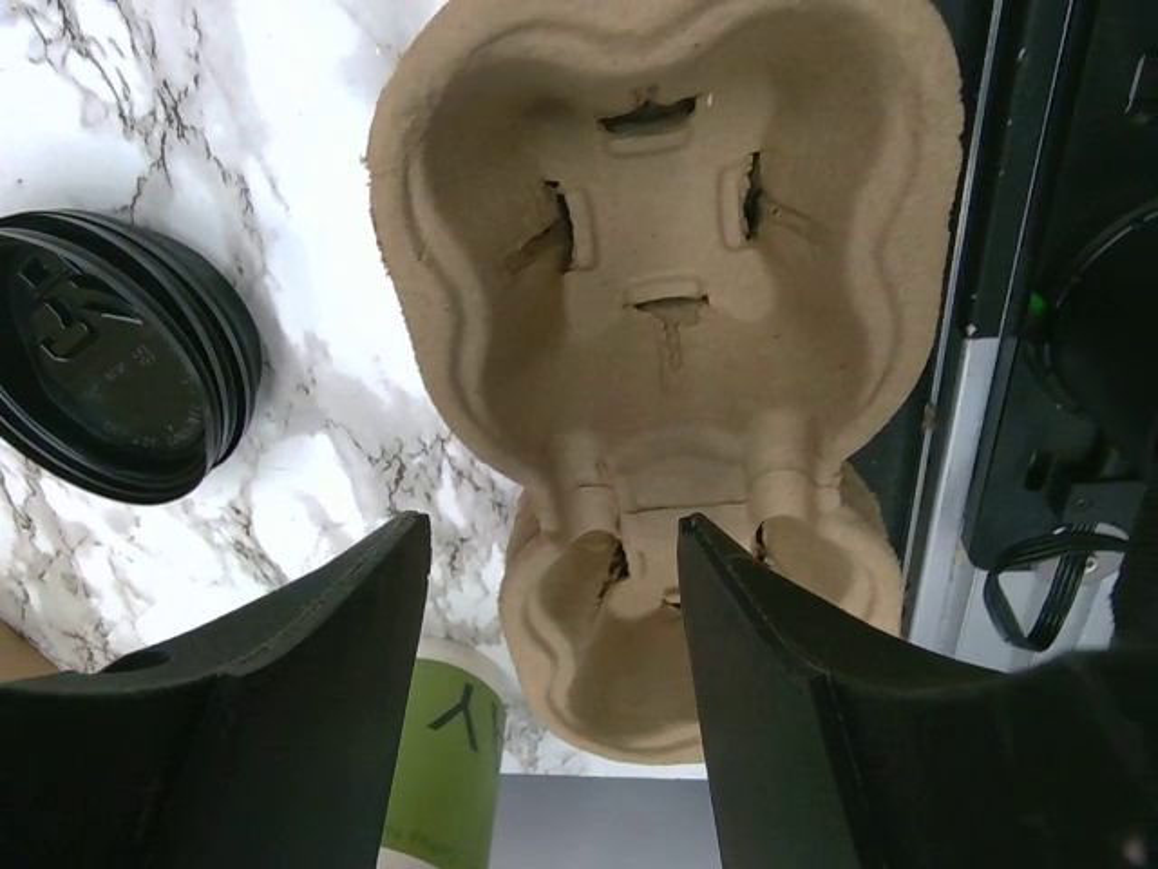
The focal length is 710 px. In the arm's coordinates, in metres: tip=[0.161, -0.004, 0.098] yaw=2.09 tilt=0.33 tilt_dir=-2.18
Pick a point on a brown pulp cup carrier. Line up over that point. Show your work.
Brown pulp cup carrier: pixel (661, 216)
Going straight down, the gripper lands at: (571, 467)
Offset right in the image ≈ 0.016 m
Offset up in the image ≈ 0.051 m
Image right, in the arm's axes = (cos(yaw), sin(yaw)) = (cos(2.09), sin(2.09)) = (-0.496, 0.868)
Image up, in the arm's axes = (-sin(yaw), cos(yaw)) = (-0.868, -0.496)
Move = offset right · image right + offset up · image up = 0.016 · (-0.496, 0.868) + 0.051 · (-0.868, -0.496) = (-0.052, -0.011) m
Goal = tip + move = (0.161, -0.004) + (-0.052, -0.011) = (0.109, -0.015) m
Distance to move = √((-0.052)² + (-0.011)²) = 0.053 m
Already lined up (within 0.02 m)? 0.053 ≥ 0.02, so no
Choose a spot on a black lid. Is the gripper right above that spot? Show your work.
Black lid: pixel (131, 348)
Going straight down, the gripper lands at: (571, 467)
Offset right in the image ≈ -0.141 m
Offset up in the image ≈ 0.006 m
Image right, in the arm's axes = (cos(yaw), sin(yaw)) = (cos(2.09), sin(2.09)) = (-0.496, 0.868)
Image up, in the arm's axes = (-sin(yaw), cos(yaw)) = (-0.868, -0.496)
Move = offset right · image right + offset up · image up = -0.141 · (-0.496, 0.868) + 0.006 · (-0.868, -0.496) = (0.065, -0.125) m
Goal = tip + move = (0.161, -0.004) + (0.065, -0.125) = (0.226, -0.129) m
Distance to move = √(0.065² + (-0.125)²) = 0.141 m
Lined up (within 0.02 m)? 0.141 ≥ 0.02, so no
